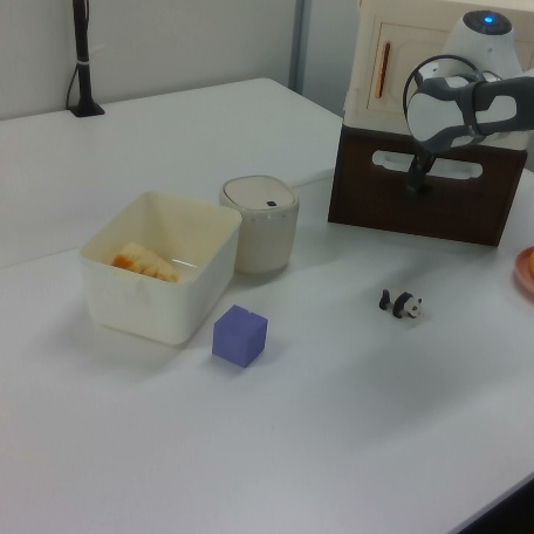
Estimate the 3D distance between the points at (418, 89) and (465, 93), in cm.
9.9
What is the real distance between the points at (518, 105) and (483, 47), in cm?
20.0
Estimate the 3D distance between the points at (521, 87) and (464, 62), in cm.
21.6
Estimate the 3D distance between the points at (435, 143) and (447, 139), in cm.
2.4
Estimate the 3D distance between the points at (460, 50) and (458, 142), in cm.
13.5
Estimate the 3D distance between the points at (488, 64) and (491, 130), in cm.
16.6
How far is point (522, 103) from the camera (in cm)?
80.9
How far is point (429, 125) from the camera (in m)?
0.957
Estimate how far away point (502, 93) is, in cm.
83.2
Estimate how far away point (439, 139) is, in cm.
95.8
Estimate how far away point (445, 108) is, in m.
0.925
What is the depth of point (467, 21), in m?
0.986
